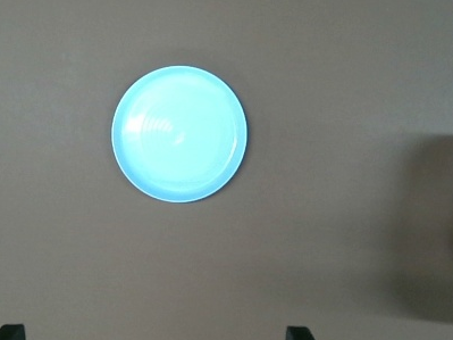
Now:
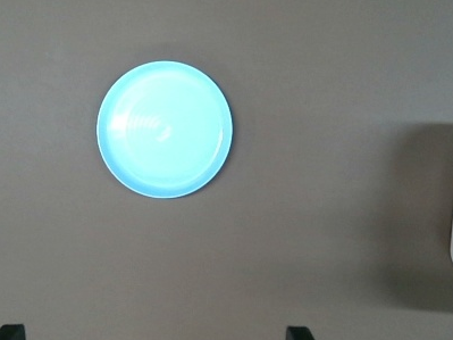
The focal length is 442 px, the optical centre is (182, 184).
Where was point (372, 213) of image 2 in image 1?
[384, 222]
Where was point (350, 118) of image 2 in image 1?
[364, 128]
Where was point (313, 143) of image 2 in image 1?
[327, 151]
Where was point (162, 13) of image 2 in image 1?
[180, 17]
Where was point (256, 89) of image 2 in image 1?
[271, 96]
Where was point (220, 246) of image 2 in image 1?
[231, 251]
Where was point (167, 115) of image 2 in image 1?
[182, 119]
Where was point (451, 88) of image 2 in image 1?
out of view
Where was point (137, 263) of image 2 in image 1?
[148, 265]
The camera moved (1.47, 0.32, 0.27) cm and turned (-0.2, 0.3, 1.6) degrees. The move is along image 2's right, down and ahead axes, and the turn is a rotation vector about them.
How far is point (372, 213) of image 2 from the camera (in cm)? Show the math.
Same point in image 1: (384, 222)
Lens distortion: small
With the camera's turn undone = (384, 222) rotated by (0.2, -0.3, -1.6) degrees = (382, 215)
Parallax in x = 382 - 372 = 10 px
Pixels from centre = 382 - 182 = 200 px
Depth = (focal length * move right - pixels from centre * move ahead) / parallax = (442 * 1.47 - 200 * 0.27) / 10 = (649.74 - 54) / 10 = 595.74 / 10 = 59.6 cm
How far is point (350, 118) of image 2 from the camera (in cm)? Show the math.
Same point in image 1: (364, 128)
Lens distortion: small
With the camera's turn undone = (364, 128) rotated by (0.2, -0.3, -1.6) degrees = (360, 122)
Parallax in x = 360 - 350 = 10 px
Pixels from centre = 360 - 182 = 178 px
Depth = (focal length * move right - pixels from centre * move ahead) / parallax = (442 * 1.47 - 178 * 0.27) / 10 = (649.74 - 48.06) / 10 = 601.68 / 10 = 60.2 cm
